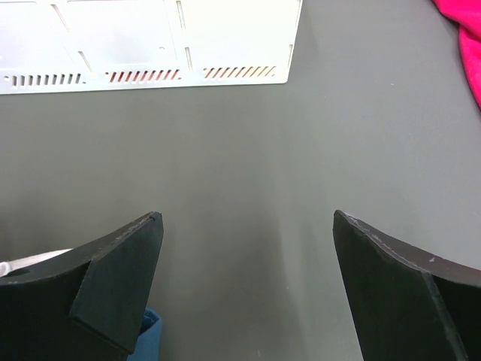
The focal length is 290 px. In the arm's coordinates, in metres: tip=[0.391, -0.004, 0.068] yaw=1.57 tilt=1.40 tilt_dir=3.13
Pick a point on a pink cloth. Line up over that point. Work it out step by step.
Pink cloth: at (463, 15)
Going straight down, the gripper lands at: (245, 249)
Error right in the picture ~ 0.216 m
Error up in the picture ~ 0.229 m
Picture right, in the arm's axes = (cos(yaw), sin(yaw)) = (cos(1.57), sin(1.57)) = (0.001, 1.000)
Picture up, in the arm's axes = (-sin(yaw), cos(yaw)) = (-1.000, 0.001)
Move = error right * picture right + error up * picture up = 0.216 * (0.001, 1.000) + 0.229 * (-1.000, 0.001) = (-0.229, 0.216) m
Target = tip + move = (0.391, -0.004) + (-0.229, 0.216) = (0.162, 0.212) m
Length of the move = sqrt((-0.229)**2 + 0.216**2) = 0.315 m
Lined up to begin with (within 0.02 m)? 0.315 >= 0.02, so no
